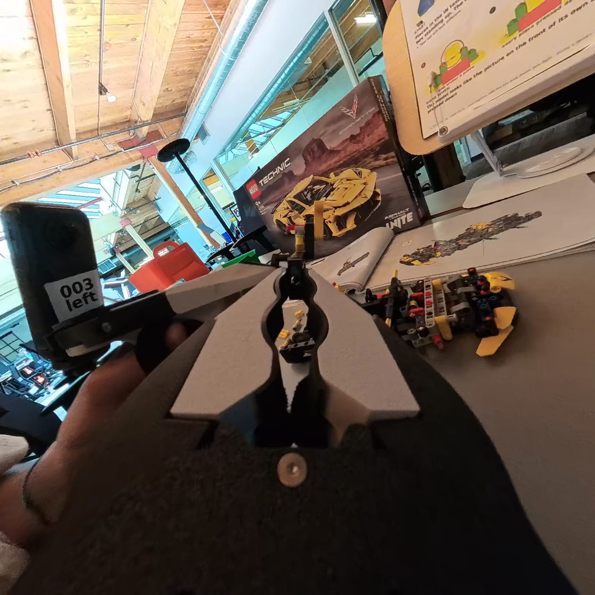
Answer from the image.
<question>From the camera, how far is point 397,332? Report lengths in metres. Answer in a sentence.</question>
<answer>Looking through the camera, point 397,332 is about 0.230m away.</answer>
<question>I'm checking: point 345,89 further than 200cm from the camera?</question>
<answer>yes</answer>
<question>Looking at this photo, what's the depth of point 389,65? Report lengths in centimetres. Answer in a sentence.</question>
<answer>The estimated depth of point 389,65 from the camera is 42.2cm.</answer>
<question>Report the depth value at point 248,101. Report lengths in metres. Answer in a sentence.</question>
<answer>Point 248,101 appears at a camera distance of 4.296m.</answer>
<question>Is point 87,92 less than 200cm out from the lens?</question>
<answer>no</answer>
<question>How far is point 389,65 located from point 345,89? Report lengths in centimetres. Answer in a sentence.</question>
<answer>Taking depth into account, point 389,65 and point 345,89 are 407.3cm apart.</answer>
